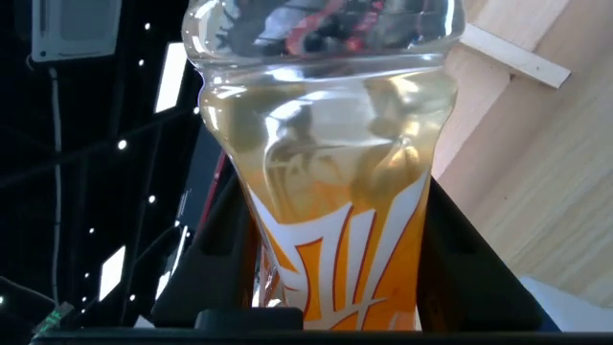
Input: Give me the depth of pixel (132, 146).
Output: The depth at pixel (132, 146) is 10.0ft.
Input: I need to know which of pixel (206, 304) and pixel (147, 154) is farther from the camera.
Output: For pixel (206, 304) versus pixel (147, 154), the deeper object is pixel (147, 154).
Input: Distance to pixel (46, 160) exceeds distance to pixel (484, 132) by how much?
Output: The distance from the camera to pixel (46, 160) minus the distance to pixel (484, 132) comes out to 6.6ft.
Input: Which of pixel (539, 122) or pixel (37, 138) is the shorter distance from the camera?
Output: From the camera's viewpoint, the closer of pixel (539, 122) and pixel (37, 138) is pixel (539, 122).
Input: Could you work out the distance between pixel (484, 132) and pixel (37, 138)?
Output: The actual distance between pixel (484, 132) and pixel (37, 138) is close to 9.6ft.
